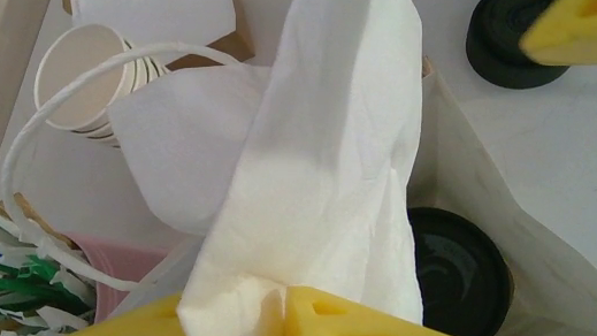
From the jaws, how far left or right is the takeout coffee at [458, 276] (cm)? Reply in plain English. Maybe 12.2 centimeters right.
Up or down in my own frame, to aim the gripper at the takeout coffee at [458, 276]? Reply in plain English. Go down.
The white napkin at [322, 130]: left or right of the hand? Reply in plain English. From what I can see, right.
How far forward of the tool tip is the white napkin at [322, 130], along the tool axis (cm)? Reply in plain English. Roughly 1.6 centimeters ahead of the tips.
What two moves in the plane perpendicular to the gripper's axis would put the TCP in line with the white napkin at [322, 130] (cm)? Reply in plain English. It's 1.5 centimeters right and 3.3 centimeters up in the gripper's frame.
